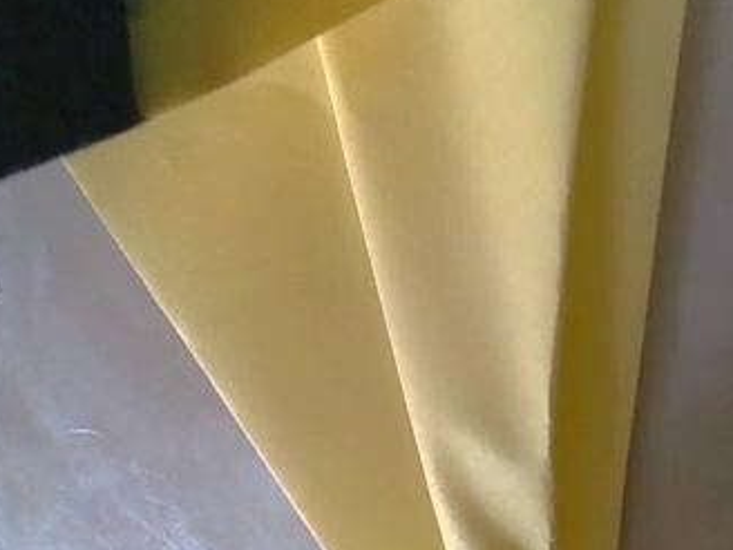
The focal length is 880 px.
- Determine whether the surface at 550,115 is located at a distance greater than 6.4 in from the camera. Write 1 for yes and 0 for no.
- 0
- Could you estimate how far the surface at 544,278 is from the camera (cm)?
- 8.0 cm
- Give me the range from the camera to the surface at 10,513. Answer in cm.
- 16.6 cm
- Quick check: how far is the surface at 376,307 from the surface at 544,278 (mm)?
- 23 mm
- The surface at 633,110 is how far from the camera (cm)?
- 7.4 cm
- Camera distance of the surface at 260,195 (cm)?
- 10.6 cm
